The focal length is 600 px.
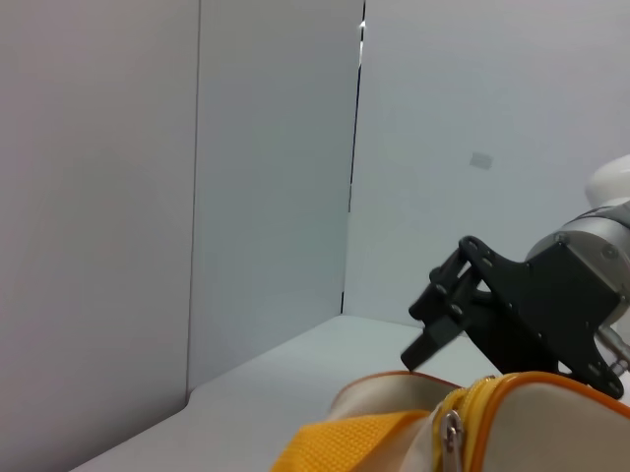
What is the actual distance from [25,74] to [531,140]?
0.68 metres

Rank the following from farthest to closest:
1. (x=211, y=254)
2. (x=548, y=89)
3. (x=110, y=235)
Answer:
(x=548, y=89) → (x=211, y=254) → (x=110, y=235)

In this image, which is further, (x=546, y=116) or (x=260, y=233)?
(x=546, y=116)

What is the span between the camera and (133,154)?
52.9 centimetres

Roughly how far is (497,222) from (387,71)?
0.29 metres

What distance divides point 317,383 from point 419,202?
0.37 meters

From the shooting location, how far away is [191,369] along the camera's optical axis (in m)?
0.65

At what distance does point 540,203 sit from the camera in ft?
2.85

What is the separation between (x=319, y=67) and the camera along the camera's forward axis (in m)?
0.83

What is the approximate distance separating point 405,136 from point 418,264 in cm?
20.4

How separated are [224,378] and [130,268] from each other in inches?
8.58

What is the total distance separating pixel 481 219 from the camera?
0.91 metres

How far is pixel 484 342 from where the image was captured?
0.33m

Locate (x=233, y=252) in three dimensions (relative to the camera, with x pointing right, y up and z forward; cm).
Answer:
(-8.7, -1.6, 69.7)

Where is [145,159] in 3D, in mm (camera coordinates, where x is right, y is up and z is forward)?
(-147, 71, 543)

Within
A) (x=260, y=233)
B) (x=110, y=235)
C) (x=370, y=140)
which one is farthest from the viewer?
(x=370, y=140)

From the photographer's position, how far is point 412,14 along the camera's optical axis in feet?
3.01

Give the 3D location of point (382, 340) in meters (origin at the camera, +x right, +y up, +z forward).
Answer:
(0.109, -0.150, 0.881)

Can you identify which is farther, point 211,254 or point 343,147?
point 343,147

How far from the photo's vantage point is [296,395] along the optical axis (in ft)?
2.18

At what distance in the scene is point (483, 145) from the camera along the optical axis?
894 millimetres

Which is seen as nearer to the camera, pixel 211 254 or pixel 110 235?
pixel 110 235

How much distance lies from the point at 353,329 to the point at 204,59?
19.26 inches
